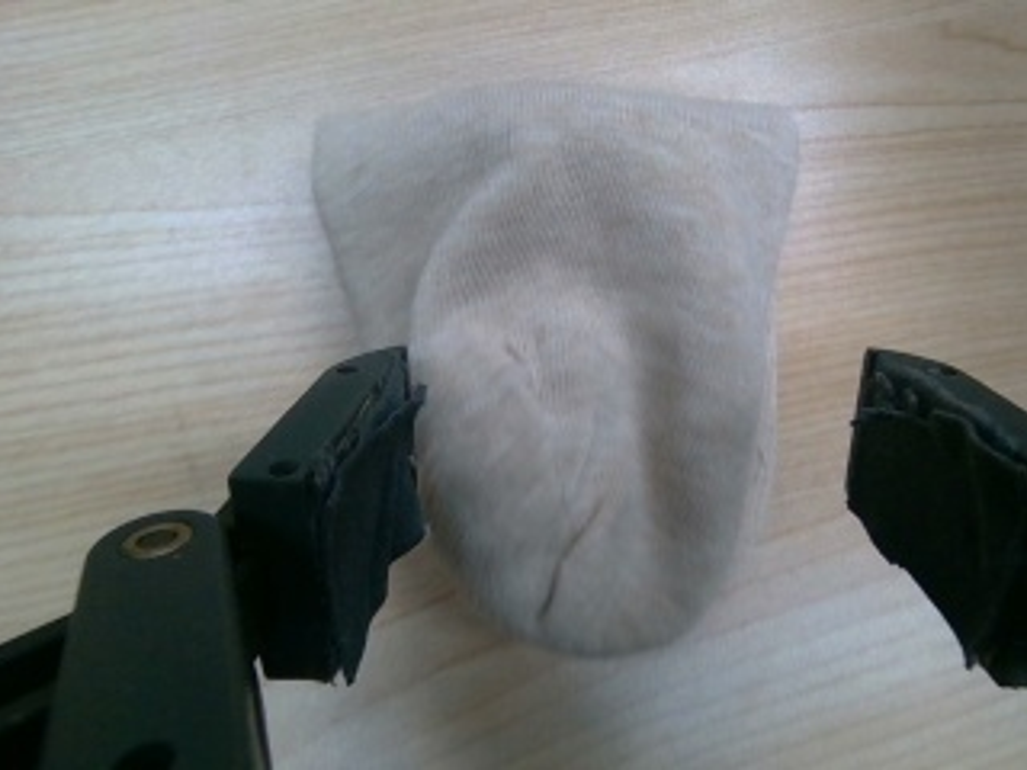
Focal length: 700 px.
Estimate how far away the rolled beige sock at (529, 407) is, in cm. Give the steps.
Real size ≈ 8.4 cm
Edge pixels: (508, 626), (562, 84)
Size in the image = √((562 - 508)² + (626 - 84)²) = 545 px
Distance from the camera = focal length × real size / size in the image = 700 × 8.4 / 545 = 10.8 cm
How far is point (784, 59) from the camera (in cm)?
14.6
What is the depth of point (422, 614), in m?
0.14
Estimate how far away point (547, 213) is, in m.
0.10
